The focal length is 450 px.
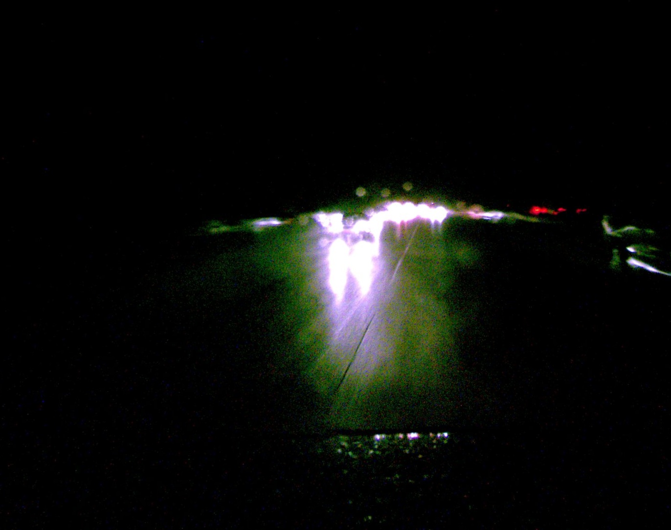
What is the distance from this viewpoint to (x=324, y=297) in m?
9.23

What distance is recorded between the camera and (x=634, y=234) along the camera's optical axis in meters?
8.14

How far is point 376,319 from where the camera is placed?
1.19m

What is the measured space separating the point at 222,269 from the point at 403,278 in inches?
260

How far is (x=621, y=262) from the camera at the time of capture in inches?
331

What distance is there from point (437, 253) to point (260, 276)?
673 cm

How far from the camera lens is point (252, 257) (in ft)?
58.5

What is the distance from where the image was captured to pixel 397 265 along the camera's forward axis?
43.9 feet

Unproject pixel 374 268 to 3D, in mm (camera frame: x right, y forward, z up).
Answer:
(1138, 13005, -104)

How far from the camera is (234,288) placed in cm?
1102

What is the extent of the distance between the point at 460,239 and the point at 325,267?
10718 mm

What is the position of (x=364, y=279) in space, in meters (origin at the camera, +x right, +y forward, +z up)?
(0.71, 11.05, -0.35)

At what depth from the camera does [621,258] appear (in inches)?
336

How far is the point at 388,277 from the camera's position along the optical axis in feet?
35.8

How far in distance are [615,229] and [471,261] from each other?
481cm

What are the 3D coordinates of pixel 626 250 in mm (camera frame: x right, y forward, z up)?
(5921, 8223, 229)
